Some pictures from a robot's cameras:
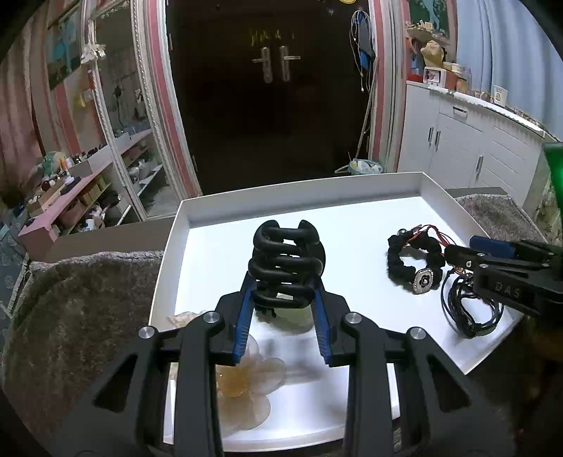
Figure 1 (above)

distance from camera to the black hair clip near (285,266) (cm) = 10.3
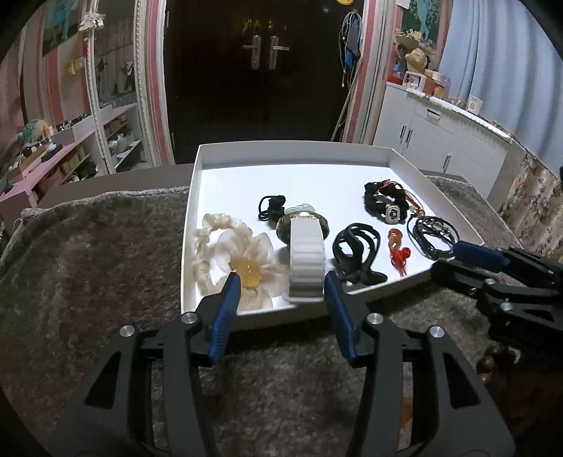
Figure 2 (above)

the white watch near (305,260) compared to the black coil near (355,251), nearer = white watch
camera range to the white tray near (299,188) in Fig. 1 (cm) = 24.6
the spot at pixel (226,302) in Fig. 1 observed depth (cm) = 9.0
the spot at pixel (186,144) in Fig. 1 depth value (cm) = 139.4
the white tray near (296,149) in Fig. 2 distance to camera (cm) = 30.3
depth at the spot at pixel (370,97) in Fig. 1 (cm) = 131.4
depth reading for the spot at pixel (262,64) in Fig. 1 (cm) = 115.1
